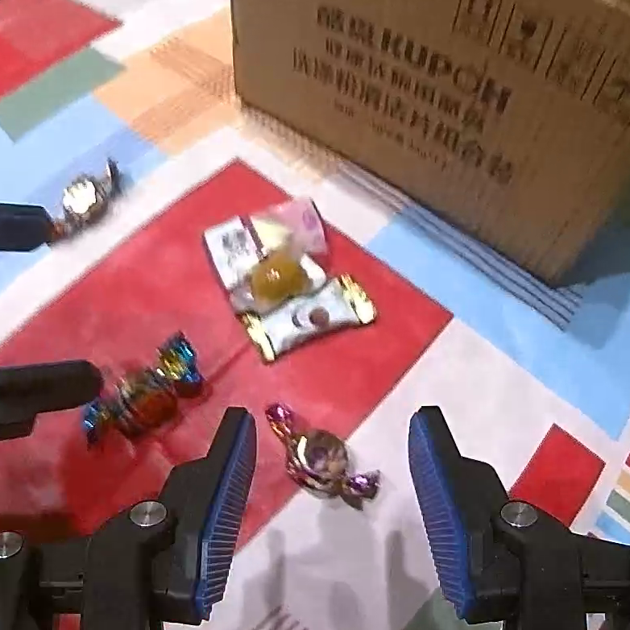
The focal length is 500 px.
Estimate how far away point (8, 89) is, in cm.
32.9
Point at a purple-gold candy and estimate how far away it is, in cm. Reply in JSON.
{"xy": [321, 456], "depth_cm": 19.1}
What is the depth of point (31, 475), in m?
0.19
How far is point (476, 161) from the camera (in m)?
0.23
